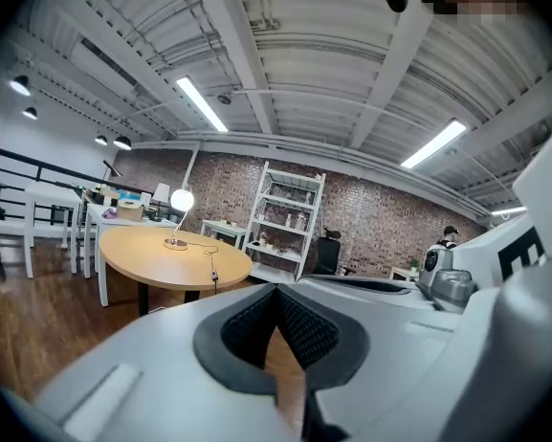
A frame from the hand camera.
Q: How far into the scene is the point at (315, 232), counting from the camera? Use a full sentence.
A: The camera sees the point at (315, 232) at a depth of 267 cm.
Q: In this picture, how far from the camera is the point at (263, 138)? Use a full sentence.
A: Seen from the camera, the point at (263, 138) lies at a depth of 255 cm.
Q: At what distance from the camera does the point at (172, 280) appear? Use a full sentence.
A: In this image, the depth of the point at (172, 280) is roughly 46 cm.
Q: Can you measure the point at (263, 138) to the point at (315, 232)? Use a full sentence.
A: Taking depth into account, the point at (263, 138) and the point at (315, 232) are 210 cm apart.
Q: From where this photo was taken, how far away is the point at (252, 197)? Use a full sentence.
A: The camera's distance to the point at (252, 197) comes out to 296 cm.
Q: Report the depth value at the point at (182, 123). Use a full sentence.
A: The distance between the lens and the point at (182, 123) is 293 cm.
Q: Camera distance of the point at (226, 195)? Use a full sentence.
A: The point at (226, 195) has a depth from the camera of 305 cm.
